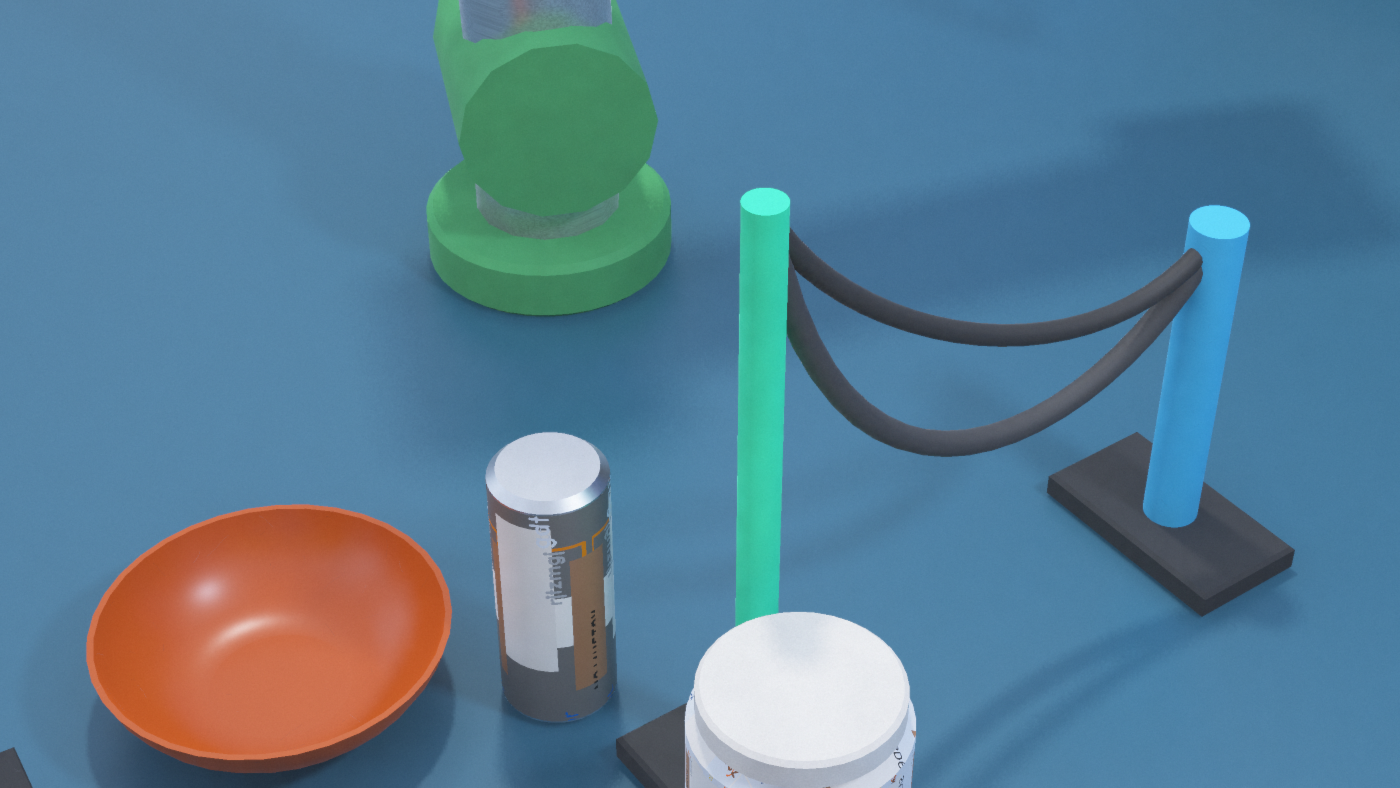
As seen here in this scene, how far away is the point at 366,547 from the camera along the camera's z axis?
107.6cm

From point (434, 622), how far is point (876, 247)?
0.41 meters

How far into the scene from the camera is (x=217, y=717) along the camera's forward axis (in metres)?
1.03

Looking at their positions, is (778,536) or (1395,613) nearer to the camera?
(778,536)

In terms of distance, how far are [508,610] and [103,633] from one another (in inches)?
7.40

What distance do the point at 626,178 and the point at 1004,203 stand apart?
25.5 cm

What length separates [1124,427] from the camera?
3.916 ft

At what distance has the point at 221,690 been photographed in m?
1.04

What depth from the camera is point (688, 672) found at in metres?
1.05

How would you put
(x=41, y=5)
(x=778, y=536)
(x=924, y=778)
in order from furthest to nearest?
(x=41, y=5) > (x=924, y=778) > (x=778, y=536)

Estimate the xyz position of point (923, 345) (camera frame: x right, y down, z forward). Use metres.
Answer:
(0.123, -0.027, 1.249)

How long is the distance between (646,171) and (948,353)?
21.4 centimetres

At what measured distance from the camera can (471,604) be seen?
3.576 feet

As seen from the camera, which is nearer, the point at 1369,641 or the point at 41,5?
the point at 1369,641

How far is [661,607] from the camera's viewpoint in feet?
3.57

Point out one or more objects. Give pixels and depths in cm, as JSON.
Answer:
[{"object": "bowl", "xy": [269, 637], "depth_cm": 106.7}, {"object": "jar", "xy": [799, 708], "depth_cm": 85.6}]

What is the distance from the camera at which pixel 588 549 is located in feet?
3.17

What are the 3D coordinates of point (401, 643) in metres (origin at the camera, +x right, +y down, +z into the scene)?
(-0.138, 0.116, 1.051)
